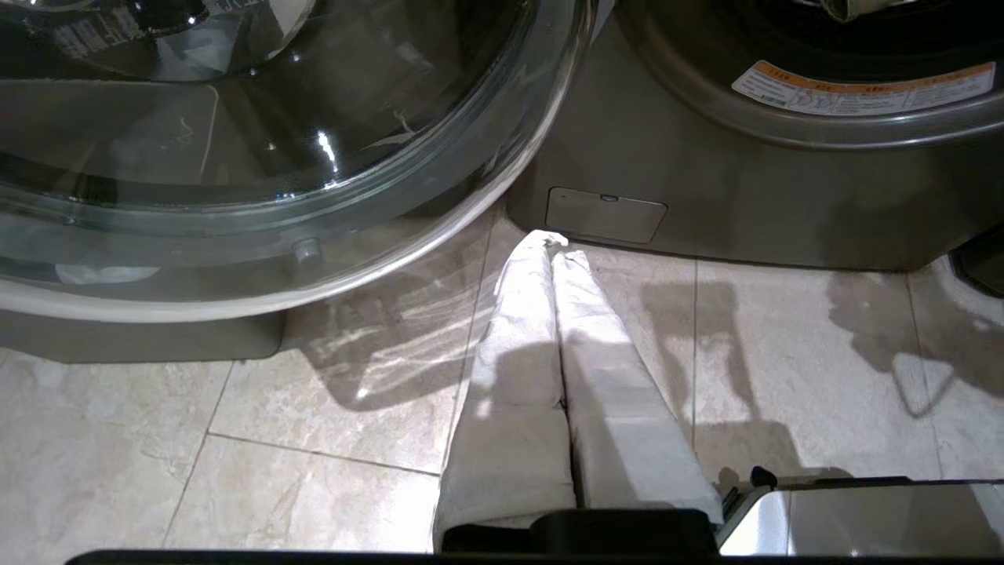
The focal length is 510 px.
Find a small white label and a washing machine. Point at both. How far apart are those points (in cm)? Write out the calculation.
Small white label: at (775, 87), depth ≈ 53.1 cm
Washing machine: at (779, 134), depth ≈ 55.4 cm
Offset across the image ≈ 4.6 cm
Depth offset = 55.4 − 53.1 = 2.3 cm
Distance = √(offset across the image² + depth offset²) = √(4.6² + 2.3²) = 5.1 cm
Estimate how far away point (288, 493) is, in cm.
67.5
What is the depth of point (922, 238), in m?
0.697
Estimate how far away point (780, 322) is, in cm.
77.0
